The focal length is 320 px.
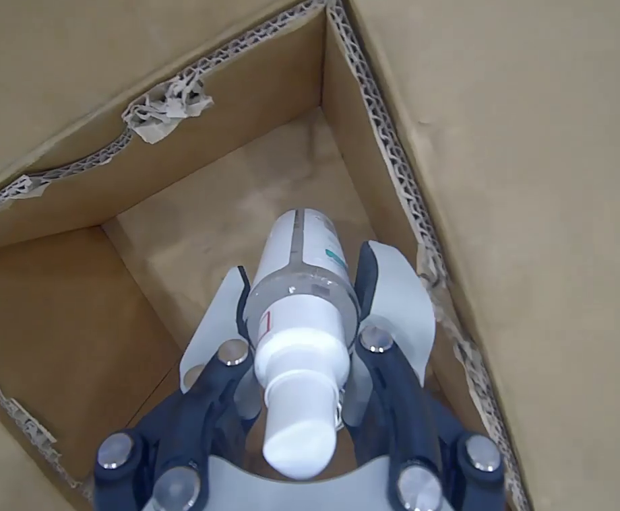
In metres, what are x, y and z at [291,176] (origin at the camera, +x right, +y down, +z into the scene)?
(-0.018, -0.063, 0.273)

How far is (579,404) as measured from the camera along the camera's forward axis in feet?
0.431

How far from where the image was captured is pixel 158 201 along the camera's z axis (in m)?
0.282

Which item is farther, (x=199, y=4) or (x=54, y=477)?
(x=54, y=477)

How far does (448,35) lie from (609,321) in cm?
11.9

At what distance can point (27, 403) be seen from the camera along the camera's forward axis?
173 millimetres

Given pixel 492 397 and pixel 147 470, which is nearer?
pixel 147 470

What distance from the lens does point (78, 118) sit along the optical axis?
11.6cm

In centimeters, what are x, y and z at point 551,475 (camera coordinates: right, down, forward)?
(11.6, 10.7, 14.8)

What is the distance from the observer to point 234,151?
0.269m

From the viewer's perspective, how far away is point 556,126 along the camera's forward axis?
0.325 ft

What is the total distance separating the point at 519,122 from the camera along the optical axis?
0.101m

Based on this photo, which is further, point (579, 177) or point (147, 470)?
point (579, 177)

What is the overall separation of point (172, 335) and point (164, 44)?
0.267m

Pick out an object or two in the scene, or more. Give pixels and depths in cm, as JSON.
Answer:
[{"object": "little bottle", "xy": [294, 330], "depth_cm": 7.5}]

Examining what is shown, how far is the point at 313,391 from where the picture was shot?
0.067 metres

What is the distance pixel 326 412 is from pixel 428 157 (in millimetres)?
88

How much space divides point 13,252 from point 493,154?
0.272 metres
